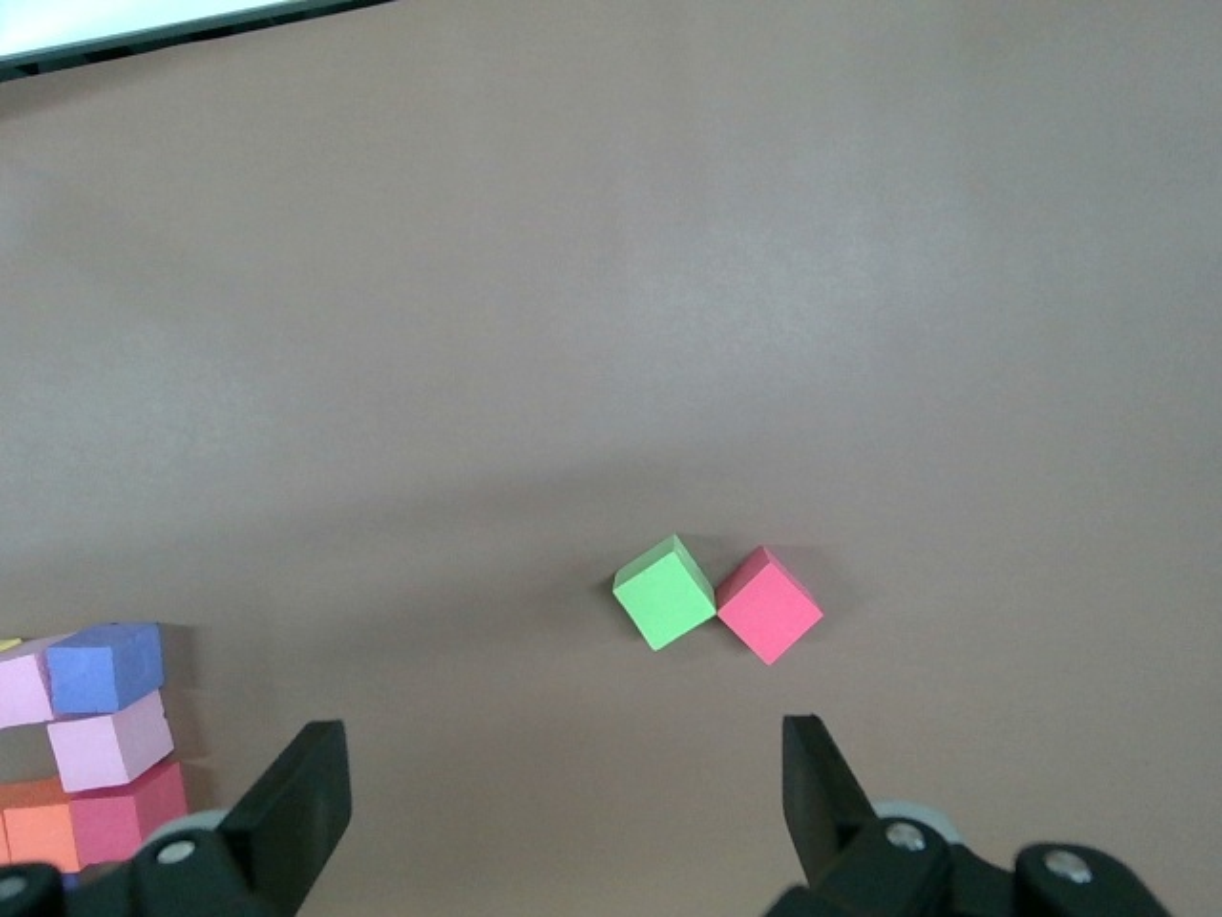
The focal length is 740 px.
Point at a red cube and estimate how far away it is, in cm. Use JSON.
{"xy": [770, 604], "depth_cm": 57.6}
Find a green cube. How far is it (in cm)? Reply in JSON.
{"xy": [663, 593], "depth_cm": 57.8}
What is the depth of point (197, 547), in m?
0.661
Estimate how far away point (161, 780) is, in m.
0.658
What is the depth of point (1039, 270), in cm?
58.9
